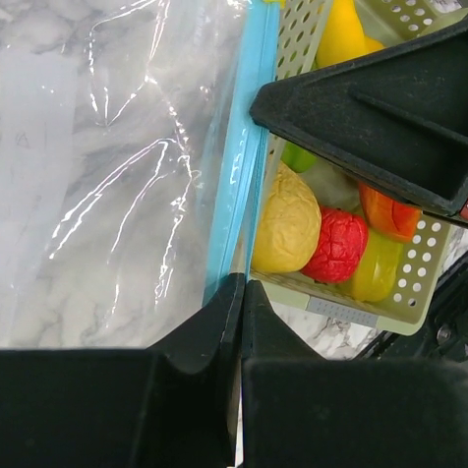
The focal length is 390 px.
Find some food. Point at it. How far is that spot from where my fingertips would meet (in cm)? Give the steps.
Where the fingertips would meet: pixel (242, 289), depth ~ 14.9 cm
Food: pixel (288, 231), depth ~ 26.0 cm
Ahead = object depth - fingertip depth = 26.0 - 14.9 = 11.1 cm
Right of the fingertips ~ 2.6 cm
Down from the fingertips ~ -2.5 cm
Total distance = sqrt(ahead**2 + right**2 + down**2) = sqrt(11.1**2 + 2.6**2 + (-2.5)**2) = 11.7 cm
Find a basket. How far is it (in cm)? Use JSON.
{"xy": [392, 22], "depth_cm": 36.7}
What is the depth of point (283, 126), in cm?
13.8
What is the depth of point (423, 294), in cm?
35.1
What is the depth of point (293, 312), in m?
0.374
